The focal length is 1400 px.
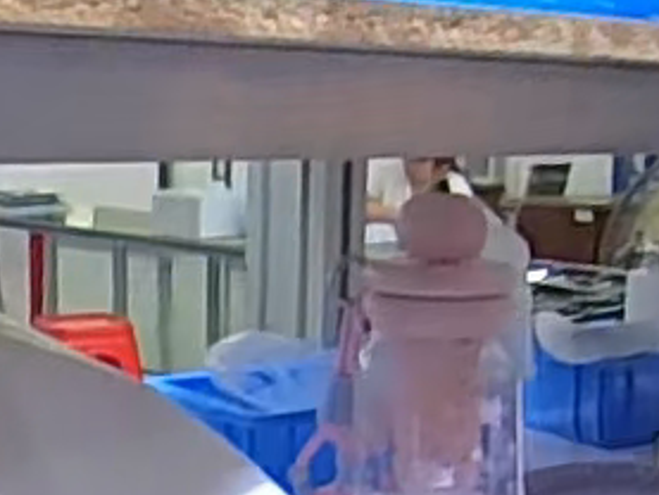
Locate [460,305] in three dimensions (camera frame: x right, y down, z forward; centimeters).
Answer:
(5.5, 2.5, 59.4)

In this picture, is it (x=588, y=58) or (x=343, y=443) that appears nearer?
(x=588, y=58)

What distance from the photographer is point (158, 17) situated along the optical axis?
0.390 meters

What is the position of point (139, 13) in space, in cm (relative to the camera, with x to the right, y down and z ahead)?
(-5.2, -6.4, 38.5)

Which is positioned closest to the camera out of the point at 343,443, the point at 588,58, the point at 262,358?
the point at 588,58

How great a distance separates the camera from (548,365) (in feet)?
3.213

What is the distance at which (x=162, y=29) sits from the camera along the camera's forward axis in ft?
1.294

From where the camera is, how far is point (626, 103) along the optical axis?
2.091 ft

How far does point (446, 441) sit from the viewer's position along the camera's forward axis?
1.921 feet

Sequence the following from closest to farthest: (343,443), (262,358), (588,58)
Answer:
1. (588,58)
2. (343,443)
3. (262,358)

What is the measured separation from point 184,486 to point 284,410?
0.990 feet

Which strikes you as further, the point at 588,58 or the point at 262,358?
the point at 262,358

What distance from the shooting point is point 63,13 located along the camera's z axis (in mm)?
368

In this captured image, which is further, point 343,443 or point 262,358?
point 262,358

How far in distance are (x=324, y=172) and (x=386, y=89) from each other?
1.333 feet

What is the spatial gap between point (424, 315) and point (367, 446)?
0.213 ft

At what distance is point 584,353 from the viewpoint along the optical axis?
964mm

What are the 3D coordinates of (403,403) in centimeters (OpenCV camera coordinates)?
(3.1, 6.6, 59.5)

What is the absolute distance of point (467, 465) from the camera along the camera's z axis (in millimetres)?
583

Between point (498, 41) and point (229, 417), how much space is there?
34.8 cm

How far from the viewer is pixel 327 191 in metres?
0.910

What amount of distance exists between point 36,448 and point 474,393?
0.612 ft
